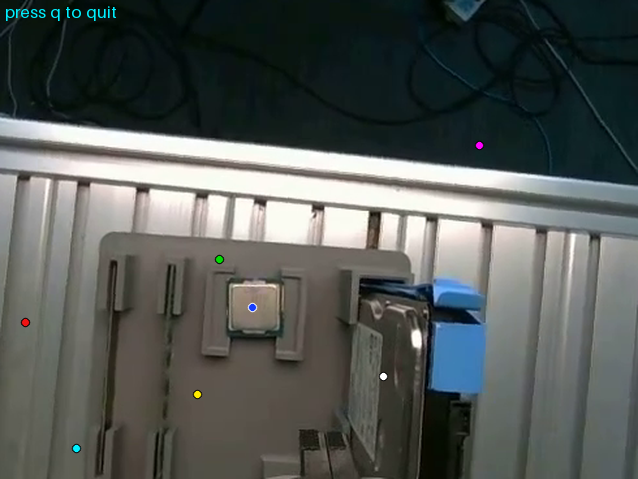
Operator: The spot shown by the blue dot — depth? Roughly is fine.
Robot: ~33 centimeters
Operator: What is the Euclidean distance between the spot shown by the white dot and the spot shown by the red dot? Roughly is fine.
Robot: ~24 centimeters
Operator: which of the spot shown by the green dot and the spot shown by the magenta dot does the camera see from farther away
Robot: The spot shown by the magenta dot
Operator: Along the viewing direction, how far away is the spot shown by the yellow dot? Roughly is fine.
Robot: ~33 centimeters
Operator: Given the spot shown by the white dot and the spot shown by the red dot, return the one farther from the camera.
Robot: The spot shown by the red dot
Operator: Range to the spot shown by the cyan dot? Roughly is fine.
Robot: ~33 centimeters
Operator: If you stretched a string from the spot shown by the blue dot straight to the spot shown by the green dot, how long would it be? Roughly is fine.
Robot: ~4 centimeters
